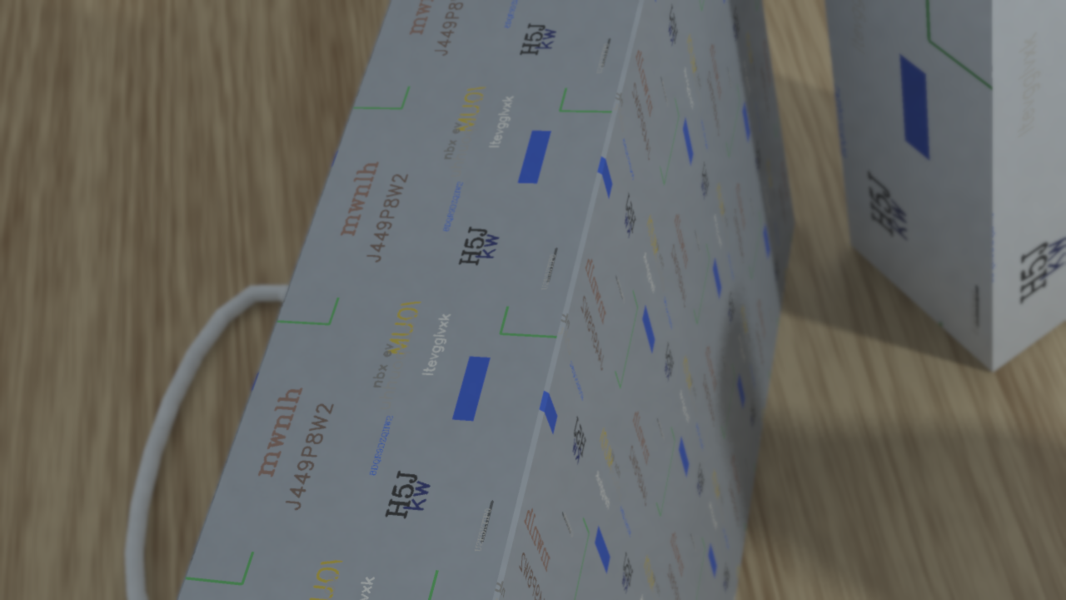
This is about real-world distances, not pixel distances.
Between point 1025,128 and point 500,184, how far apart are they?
7.05 inches

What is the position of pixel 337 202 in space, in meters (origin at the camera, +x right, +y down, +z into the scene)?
(-0.040, -0.020, 0.347)

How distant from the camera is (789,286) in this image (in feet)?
1.871

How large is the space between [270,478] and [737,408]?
0.214m

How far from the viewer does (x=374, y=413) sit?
1.028 feet

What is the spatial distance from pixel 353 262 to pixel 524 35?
0.214ft

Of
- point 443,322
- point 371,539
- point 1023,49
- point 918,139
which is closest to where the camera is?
point 371,539

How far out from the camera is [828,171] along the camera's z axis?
0.596 meters

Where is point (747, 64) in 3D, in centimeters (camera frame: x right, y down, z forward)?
(6.1, -6.7, 48.4)

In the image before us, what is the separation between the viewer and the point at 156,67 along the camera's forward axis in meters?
0.703

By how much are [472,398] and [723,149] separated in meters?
0.168

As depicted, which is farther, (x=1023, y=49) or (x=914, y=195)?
(x=914, y=195)

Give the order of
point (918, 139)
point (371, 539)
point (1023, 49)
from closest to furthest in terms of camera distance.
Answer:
point (371, 539) → point (1023, 49) → point (918, 139)

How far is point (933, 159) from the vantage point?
0.483 metres

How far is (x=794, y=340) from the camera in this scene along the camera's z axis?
55.7cm

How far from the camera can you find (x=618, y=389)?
14.09 inches

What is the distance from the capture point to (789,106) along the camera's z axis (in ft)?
2.025

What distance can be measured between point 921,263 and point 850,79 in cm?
6.8

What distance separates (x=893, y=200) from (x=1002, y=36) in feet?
0.360

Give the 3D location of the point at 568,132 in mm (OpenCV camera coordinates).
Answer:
(7, -34, 344)

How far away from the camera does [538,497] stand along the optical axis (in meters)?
0.305

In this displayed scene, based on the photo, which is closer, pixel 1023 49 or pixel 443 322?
pixel 443 322

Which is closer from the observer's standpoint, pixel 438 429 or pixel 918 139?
pixel 438 429
